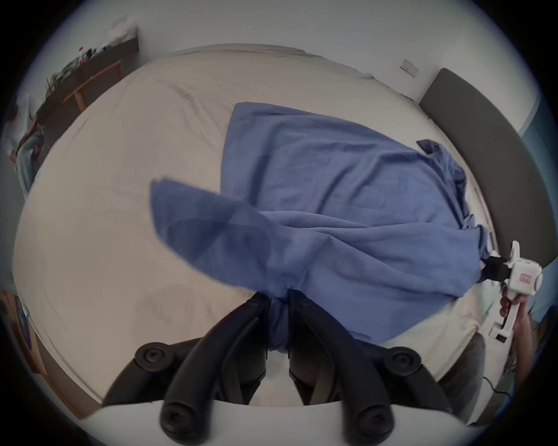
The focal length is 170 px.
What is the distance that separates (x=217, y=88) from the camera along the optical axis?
0.229 metres

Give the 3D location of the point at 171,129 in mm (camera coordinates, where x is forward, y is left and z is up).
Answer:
(170, 146, 128)

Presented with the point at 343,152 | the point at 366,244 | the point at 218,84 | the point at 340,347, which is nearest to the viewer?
the point at 340,347

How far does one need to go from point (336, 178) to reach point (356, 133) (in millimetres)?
105

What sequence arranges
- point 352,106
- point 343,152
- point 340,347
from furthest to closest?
point 352,106 > point 343,152 > point 340,347

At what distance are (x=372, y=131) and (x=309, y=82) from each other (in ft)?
0.770

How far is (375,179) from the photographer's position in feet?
0.628

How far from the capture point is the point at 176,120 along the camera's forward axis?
17.6 centimetres

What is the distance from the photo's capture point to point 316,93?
27.9 centimetres

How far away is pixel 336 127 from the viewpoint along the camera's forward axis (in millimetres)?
212

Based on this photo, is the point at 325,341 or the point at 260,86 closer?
the point at 325,341

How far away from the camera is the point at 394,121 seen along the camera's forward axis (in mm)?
329

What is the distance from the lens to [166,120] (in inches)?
6.84

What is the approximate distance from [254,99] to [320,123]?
0.120 m

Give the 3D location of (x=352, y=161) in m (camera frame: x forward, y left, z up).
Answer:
(0.193, -0.095, 0.081)

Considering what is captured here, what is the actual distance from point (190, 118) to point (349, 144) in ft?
0.741

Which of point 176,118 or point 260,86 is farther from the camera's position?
point 260,86

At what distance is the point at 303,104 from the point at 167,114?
0.746 ft

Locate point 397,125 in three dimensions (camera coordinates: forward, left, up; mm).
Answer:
(321, -322, 269)

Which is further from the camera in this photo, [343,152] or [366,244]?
[343,152]

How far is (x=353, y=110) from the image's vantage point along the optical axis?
278 mm

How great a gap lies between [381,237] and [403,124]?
0.442 metres

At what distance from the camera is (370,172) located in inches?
7.45
